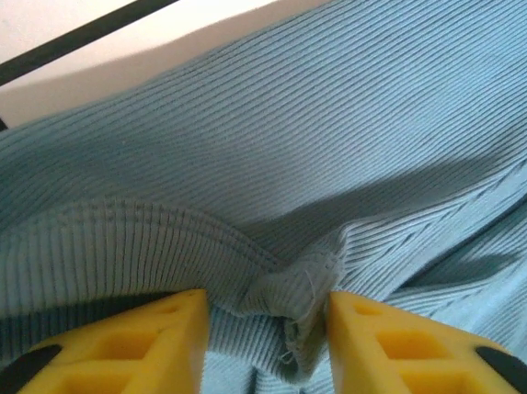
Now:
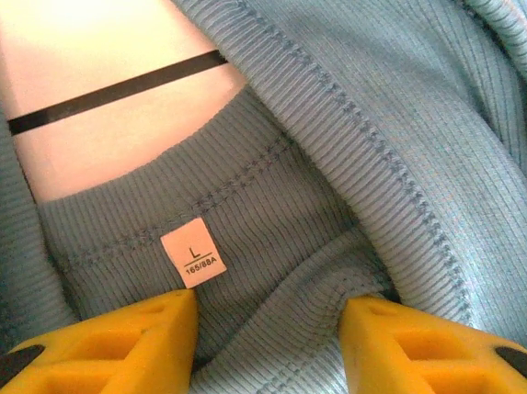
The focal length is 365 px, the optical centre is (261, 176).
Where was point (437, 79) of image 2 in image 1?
out of view
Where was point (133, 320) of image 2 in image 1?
on the gripper
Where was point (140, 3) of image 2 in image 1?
out of view
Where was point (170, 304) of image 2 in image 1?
on the gripper
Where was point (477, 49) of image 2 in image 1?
out of view
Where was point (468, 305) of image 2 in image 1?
moved
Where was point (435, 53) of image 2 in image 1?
out of view
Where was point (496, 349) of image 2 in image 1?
on the gripper
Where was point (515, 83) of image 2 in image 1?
out of view
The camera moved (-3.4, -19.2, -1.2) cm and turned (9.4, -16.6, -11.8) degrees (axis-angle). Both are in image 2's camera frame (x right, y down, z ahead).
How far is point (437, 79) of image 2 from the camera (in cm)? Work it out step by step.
Same point in image 1: out of view, so can't triangulate
Depth by eye ≈ 8.7 cm
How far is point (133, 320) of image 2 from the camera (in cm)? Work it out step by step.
Same point in image 1: it moves with the camera, so can't triangulate
Depth by eye ≈ 7.3 cm
